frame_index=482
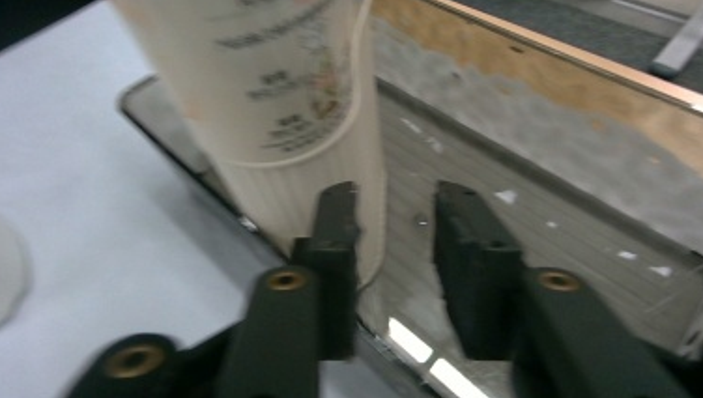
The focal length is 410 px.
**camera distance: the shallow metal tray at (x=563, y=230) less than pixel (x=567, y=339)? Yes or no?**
no

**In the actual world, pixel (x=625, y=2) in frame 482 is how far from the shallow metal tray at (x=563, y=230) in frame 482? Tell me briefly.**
I'd say 151.7 centimetres.

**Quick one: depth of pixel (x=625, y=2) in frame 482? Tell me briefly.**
Looks like 131.3 centimetres.

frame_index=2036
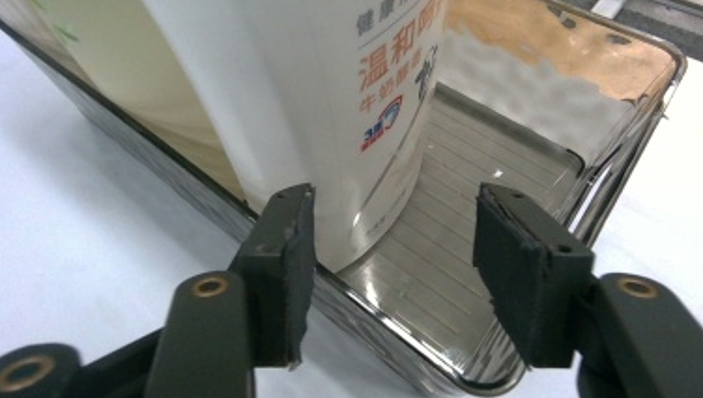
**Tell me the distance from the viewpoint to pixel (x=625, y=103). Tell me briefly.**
About 18.1 centimetres.

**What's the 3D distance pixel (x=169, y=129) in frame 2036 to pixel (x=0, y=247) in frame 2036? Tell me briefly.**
approx 13.2 centimetres

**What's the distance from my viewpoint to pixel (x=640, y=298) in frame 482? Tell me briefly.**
About 19.1 centimetres from the camera.

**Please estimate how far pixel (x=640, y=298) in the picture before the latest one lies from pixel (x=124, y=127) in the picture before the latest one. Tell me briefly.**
Around 33.6 centimetres, point to point.

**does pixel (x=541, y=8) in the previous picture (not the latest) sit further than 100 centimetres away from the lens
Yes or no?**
yes

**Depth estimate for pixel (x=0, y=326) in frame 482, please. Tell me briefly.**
It's roughly 22.4 centimetres from the lens.

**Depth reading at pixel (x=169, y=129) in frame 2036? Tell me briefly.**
That's 15.2 centimetres.

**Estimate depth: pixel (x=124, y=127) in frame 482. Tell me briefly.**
The depth is 29.6 centimetres.

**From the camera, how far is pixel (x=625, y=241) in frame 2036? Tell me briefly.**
Estimated at 19.4 centimetres.

